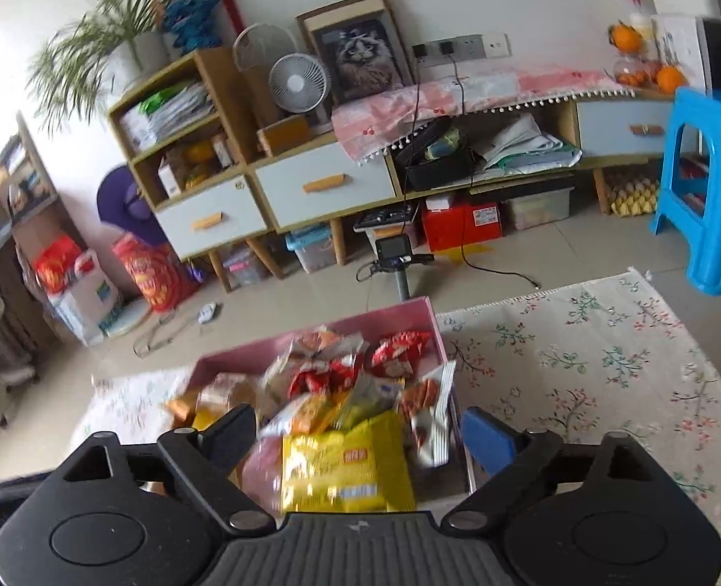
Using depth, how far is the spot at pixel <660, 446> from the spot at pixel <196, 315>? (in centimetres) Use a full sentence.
A string stretched from the spot at pixel <660, 446> to the spot at pixel <196, 315> would measure 134.5cm.

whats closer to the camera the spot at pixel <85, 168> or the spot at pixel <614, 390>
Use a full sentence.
Out of the spot at pixel <85, 168> and the spot at pixel <614, 390>, closest to the camera is the spot at pixel <614, 390>.

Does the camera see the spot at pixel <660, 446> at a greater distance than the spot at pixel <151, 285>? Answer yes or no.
No

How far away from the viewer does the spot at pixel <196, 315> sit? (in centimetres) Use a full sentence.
The spot at pixel <196, 315> has a depth from the camera of 126.2cm.

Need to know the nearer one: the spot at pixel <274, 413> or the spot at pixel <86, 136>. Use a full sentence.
Looking at the spot at pixel <274, 413> and the spot at pixel <86, 136>, the camera sits closer to the spot at pixel <274, 413>.

